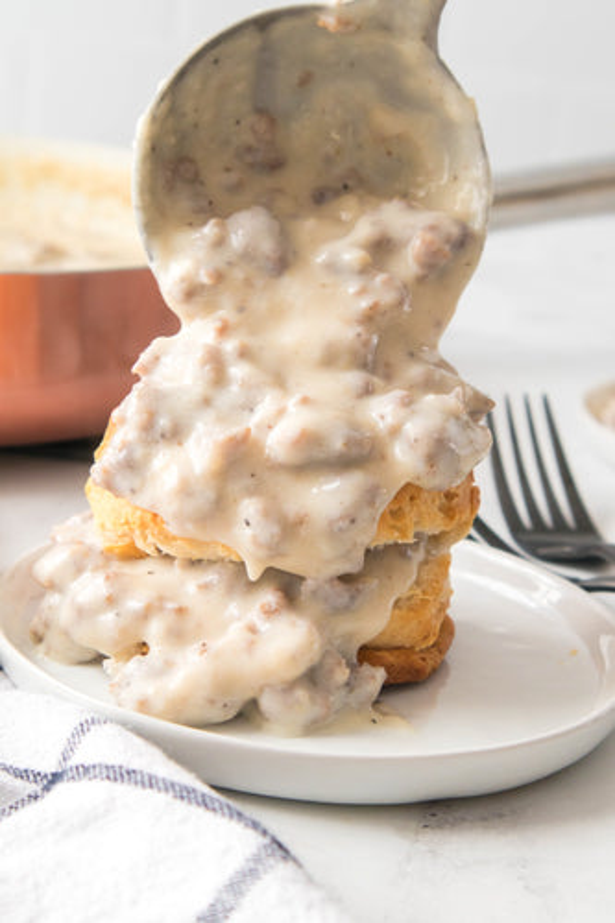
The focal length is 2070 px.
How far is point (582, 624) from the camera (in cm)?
47.8
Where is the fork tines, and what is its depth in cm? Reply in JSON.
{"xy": [542, 467], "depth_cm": 58.4}
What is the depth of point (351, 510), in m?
0.417
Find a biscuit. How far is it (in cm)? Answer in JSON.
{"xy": [392, 523], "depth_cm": 43.0}
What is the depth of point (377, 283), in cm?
44.6
